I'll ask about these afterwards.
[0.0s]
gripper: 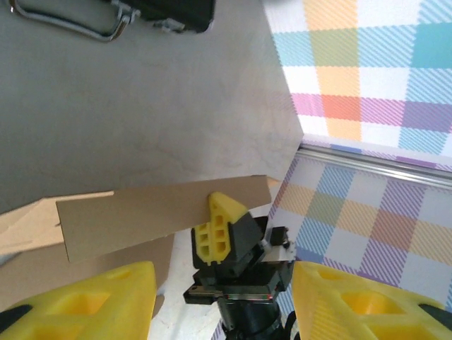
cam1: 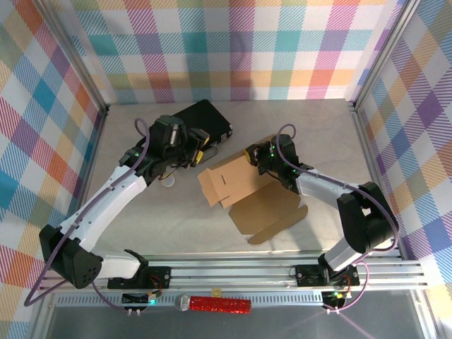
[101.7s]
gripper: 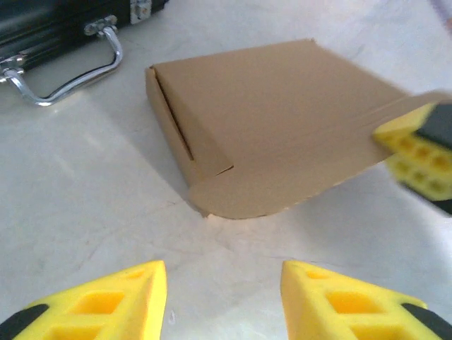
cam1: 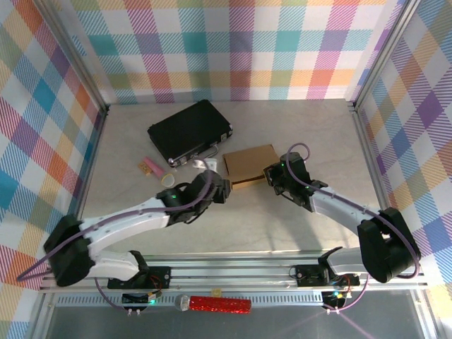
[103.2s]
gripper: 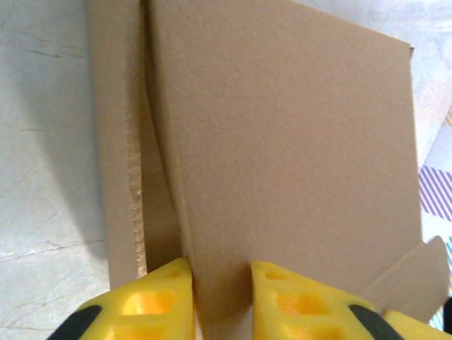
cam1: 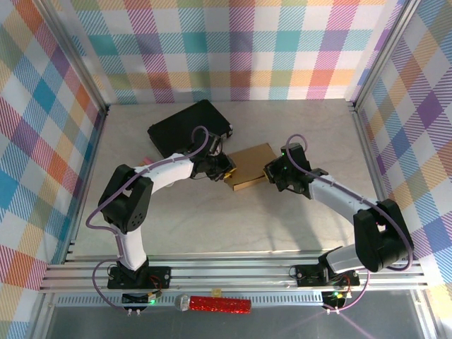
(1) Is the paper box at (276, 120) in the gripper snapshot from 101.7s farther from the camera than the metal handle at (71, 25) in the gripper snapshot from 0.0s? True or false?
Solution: false
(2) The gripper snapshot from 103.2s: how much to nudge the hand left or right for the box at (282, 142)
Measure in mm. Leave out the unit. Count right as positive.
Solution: 24
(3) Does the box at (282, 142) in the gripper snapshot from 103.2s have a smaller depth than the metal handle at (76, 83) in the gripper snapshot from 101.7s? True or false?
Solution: true
